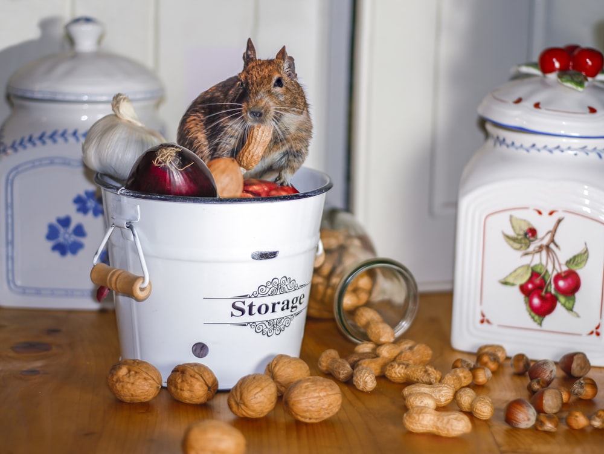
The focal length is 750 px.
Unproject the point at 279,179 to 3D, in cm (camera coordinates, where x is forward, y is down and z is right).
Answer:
(73, -5, -2)

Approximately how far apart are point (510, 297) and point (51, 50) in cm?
65

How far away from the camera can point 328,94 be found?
3.46ft

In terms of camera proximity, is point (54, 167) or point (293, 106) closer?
point (293, 106)

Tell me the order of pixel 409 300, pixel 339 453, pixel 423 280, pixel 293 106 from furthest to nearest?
pixel 423 280
pixel 409 300
pixel 293 106
pixel 339 453

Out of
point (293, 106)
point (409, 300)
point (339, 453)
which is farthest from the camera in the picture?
point (409, 300)

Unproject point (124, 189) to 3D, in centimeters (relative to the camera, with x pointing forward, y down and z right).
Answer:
(65, -3, -15)

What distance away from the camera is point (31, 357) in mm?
771

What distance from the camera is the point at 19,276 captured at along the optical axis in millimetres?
896

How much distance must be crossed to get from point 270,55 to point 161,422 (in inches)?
14.2

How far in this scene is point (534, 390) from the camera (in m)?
0.71

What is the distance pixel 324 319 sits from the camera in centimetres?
93

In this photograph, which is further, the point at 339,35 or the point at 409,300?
the point at 339,35

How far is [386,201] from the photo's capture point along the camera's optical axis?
994 millimetres

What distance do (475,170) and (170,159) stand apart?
336 mm

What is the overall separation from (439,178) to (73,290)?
490mm

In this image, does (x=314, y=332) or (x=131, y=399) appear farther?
(x=314, y=332)

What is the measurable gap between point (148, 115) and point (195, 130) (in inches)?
8.3

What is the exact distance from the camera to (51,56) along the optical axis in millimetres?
889

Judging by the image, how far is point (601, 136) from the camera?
2.39 feet

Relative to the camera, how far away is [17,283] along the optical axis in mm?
899

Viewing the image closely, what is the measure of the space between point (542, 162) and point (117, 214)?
42cm

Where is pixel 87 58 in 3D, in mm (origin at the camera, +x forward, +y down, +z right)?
(873, -196, -251)
